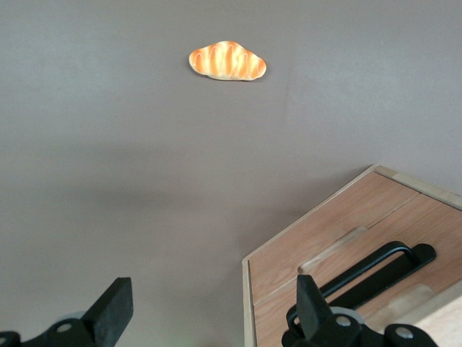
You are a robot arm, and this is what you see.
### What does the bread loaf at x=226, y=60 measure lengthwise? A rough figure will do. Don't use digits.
Thirteen centimetres.

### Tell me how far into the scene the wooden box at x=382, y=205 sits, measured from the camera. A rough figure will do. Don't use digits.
Forty-three centimetres.

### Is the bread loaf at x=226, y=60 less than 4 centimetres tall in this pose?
Yes.

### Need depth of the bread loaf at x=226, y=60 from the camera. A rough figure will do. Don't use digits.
Forty-eight centimetres.

